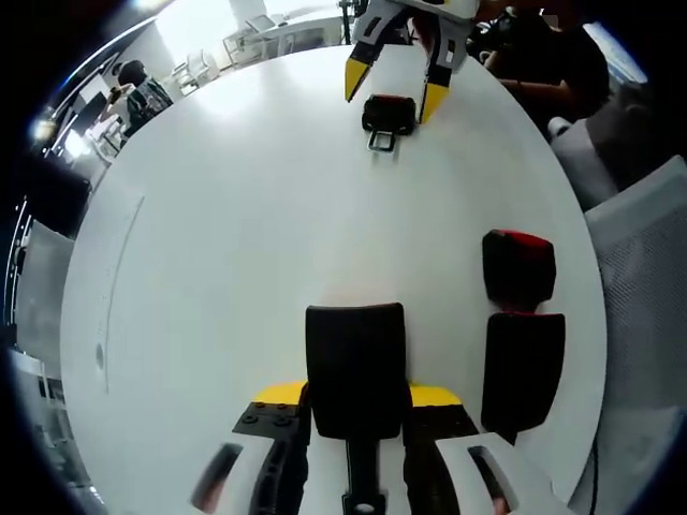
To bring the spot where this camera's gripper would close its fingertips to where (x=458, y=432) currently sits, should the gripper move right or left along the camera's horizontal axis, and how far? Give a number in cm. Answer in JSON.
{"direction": "right", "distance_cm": 3.1}

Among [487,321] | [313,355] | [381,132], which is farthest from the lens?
[381,132]

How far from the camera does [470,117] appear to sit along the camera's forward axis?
191mm

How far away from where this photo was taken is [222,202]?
174mm

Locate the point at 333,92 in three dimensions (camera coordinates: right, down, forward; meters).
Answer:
(-0.028, -0.225, 0.216)

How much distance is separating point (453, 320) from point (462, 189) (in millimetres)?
104

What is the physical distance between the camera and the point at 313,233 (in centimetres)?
15.6

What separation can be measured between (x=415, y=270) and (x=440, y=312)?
0.102ft

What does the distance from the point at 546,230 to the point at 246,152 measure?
29.7 cm

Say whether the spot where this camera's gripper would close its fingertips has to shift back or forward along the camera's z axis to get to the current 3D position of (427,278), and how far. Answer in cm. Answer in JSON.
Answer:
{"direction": "forward", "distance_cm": 2.6}

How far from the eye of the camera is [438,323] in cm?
13.3

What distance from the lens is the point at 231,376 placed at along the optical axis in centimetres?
13.1

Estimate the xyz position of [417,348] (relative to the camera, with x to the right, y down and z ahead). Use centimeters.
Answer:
(3.7, 4.5, 13.0)

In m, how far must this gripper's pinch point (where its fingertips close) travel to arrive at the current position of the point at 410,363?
0.032

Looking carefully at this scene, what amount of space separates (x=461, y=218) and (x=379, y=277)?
0.252 ft

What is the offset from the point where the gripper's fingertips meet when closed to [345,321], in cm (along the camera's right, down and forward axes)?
(-0.8, -3.6, -1.0)

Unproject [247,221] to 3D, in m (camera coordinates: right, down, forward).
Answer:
(-0.086, -0.042, 0.165)

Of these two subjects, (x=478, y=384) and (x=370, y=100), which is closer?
(x=478, y=384)

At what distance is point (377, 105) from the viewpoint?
6.47 inches

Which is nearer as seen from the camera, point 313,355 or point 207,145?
point 313,355

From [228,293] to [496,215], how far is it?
21.4 cm

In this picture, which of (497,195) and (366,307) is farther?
(497,195)

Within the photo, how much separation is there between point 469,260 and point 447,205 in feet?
0.148

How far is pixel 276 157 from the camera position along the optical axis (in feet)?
0.604

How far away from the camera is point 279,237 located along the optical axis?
158mm

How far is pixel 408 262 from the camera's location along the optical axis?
0.146 meters

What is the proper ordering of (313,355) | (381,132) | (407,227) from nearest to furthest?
1. (313,355)
2. (407,227)
3. (381,132)
